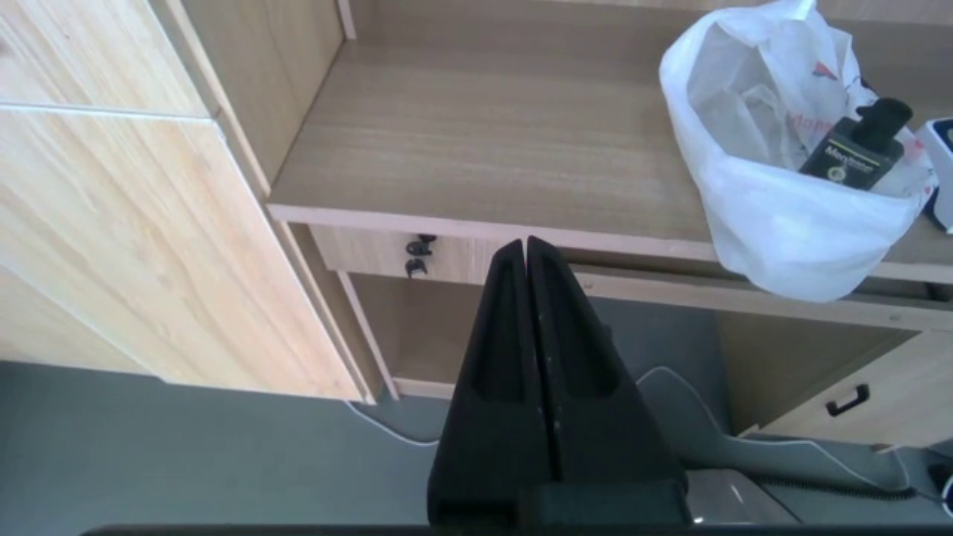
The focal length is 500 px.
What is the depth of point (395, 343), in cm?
95.7
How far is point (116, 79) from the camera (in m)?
0.402
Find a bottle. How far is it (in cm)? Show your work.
Location: (858, 151)
Endpoints: (837, 122), (887, 172)
Apparent span = √((887 − 837)² + (172 − 122)²) = 71 px
Real span ≈ 6.0 cm
Distance from the camera = focal length × real span / apparent span = 500 × 6.0 / 71 = 42.3 cm
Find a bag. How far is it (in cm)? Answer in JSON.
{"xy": [760, 72], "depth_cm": 57.4}
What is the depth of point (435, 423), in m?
1.059
